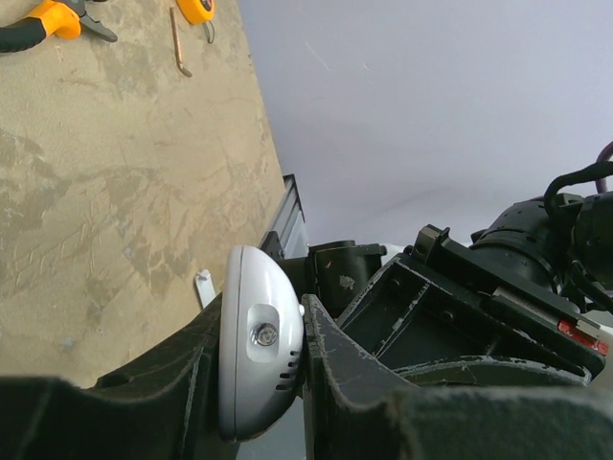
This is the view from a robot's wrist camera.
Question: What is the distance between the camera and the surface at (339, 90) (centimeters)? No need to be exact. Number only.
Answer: 69

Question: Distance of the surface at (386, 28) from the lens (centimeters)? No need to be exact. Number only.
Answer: 64

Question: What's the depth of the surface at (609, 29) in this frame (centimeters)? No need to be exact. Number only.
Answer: 61

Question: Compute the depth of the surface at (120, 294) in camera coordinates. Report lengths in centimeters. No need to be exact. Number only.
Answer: 26

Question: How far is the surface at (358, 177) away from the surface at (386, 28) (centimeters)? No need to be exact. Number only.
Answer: 25

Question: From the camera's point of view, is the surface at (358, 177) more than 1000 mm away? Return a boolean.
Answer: False

